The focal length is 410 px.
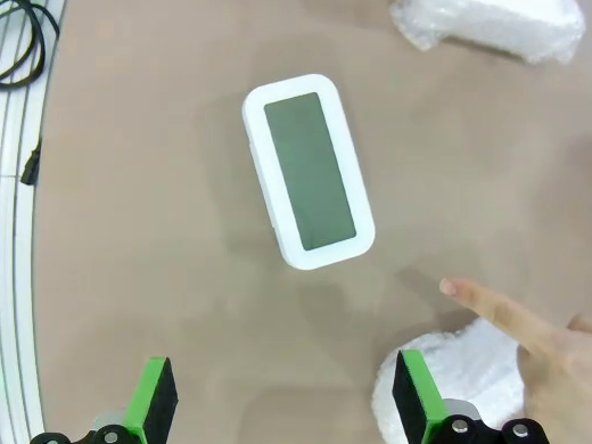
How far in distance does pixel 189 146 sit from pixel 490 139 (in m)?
0.27

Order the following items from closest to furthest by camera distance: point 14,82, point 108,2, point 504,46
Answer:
point 108,2 → point 504,46 → point 14,82

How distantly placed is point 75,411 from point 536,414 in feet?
1.24

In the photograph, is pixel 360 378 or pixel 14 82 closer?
pixel 360 378

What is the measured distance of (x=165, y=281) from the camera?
0.33 m

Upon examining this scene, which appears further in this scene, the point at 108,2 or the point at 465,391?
the point at 108,2

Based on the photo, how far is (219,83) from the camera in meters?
0.33

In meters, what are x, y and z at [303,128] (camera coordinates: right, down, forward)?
(0.005, -0.067, 0.290)

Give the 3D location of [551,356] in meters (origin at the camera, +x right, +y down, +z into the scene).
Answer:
(0.132, 0.067, 0.177)

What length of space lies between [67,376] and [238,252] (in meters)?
0.20

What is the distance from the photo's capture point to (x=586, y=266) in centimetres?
37.2

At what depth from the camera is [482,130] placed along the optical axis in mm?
351

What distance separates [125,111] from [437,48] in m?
0.28

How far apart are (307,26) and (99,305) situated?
0.30 metres

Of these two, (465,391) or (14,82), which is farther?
(14,82)

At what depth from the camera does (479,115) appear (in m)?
0.35

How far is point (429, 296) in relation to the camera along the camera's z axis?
0.35 metres

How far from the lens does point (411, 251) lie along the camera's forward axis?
35.0 centimetres

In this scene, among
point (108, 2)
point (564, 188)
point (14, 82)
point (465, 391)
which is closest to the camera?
point (465, 391)

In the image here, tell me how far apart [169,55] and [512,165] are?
0.32 meters

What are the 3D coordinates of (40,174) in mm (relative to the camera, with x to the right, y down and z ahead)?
(-222, -44, 315)

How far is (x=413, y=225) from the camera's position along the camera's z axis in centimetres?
34.9

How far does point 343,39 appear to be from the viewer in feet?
1.09
